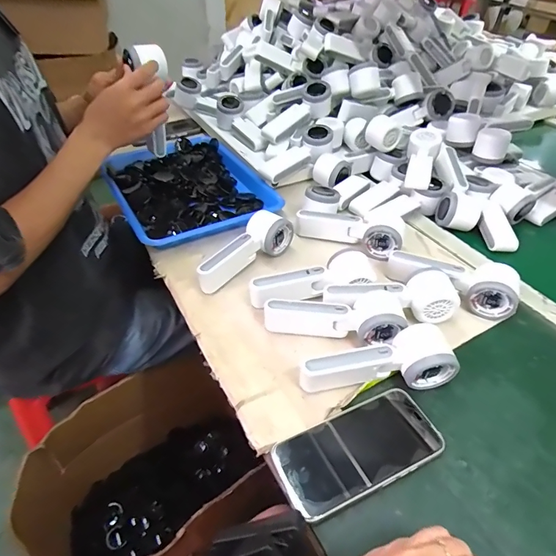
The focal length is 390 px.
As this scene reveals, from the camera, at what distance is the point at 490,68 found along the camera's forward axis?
3.318 ft

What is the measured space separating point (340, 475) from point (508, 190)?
59.7cm

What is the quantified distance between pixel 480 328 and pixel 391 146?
410mm

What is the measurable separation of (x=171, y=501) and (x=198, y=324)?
578 mm

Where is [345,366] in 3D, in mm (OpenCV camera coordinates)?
(72, 95, 419)

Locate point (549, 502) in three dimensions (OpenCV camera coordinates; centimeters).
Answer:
(24.9, 20.5, 36.0)

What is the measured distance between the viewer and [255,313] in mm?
529

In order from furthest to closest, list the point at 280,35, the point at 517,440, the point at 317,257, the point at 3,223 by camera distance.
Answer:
the point at 280,35 > the point at 317,257 > the point at 3,223 > the point at 517,440

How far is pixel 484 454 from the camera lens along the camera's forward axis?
39.1cm

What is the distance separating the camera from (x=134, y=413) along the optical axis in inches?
33.67

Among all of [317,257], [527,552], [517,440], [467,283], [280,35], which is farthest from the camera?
[280,35]

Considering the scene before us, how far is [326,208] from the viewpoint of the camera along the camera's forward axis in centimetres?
65.5

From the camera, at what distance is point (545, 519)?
35.0 cm

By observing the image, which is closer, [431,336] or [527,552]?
[527,552]

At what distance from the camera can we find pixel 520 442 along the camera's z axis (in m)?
0.399

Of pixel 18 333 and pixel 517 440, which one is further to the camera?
pixel 18 333

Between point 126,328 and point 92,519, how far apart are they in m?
0.447

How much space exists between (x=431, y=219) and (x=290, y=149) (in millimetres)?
294

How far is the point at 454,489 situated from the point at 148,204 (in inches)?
23.13

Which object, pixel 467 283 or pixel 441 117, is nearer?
pixel 467 283

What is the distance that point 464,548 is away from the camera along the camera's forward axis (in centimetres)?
28.0

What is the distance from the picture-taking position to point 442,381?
1.429 ft

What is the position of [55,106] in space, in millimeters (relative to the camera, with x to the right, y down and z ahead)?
(-397, -307, 704)
